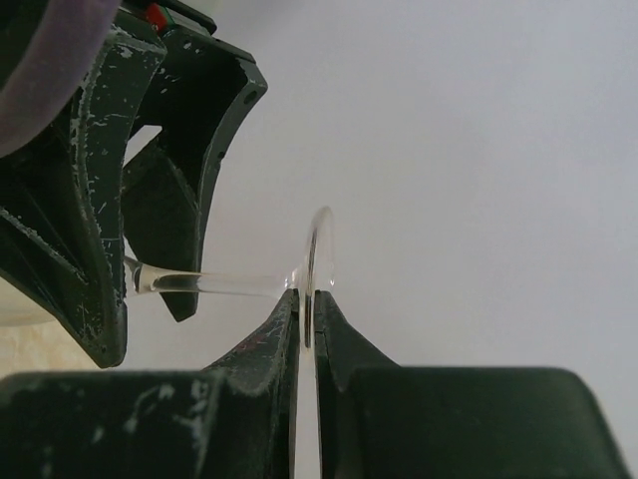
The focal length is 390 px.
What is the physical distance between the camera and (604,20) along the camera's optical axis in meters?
0.395

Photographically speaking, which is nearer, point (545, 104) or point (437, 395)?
point (437, 395)

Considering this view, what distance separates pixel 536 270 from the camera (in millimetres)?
399

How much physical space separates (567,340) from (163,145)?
0.408 metres

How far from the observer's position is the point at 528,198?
1.332 feet

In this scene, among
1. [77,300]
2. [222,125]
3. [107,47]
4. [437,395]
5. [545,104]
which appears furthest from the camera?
[545,104]

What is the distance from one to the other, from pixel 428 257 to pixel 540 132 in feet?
0.577

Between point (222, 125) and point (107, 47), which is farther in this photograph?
point (222, 125)

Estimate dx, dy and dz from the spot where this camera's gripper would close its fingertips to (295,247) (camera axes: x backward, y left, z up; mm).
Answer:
(-330, 25, 14)

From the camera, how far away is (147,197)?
18.6 cm

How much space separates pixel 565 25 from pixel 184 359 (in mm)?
588

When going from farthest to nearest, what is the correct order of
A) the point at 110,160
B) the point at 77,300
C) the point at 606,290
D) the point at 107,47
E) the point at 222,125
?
the point at 606,290
the point at 222,125
the point at 77,300
the point at 110,160
the point at 107,47

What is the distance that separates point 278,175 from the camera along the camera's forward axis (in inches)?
19.38

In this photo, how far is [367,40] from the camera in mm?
470

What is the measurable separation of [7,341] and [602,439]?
503mm

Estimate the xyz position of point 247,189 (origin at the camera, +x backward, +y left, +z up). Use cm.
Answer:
(-50.3, 9.2, 6.9)

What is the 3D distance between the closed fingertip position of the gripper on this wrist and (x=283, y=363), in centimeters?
6.8

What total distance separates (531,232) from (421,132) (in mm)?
160

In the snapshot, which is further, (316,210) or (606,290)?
(316,210)

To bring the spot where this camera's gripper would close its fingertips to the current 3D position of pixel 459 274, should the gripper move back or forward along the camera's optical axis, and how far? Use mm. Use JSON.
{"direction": "forward", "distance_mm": 273}

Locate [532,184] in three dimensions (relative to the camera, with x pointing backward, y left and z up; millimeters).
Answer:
(-406, -224, 61)

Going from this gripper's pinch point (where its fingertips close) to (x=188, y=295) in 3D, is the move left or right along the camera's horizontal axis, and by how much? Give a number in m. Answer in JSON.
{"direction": "left", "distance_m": 0.060}

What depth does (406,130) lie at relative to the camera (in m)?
0.449

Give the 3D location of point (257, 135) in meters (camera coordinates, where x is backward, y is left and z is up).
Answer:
(-0.505, 0.079, 0.139)

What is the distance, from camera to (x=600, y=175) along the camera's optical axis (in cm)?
38.8

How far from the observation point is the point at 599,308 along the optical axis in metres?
0.380

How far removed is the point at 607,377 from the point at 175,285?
0.412 metres
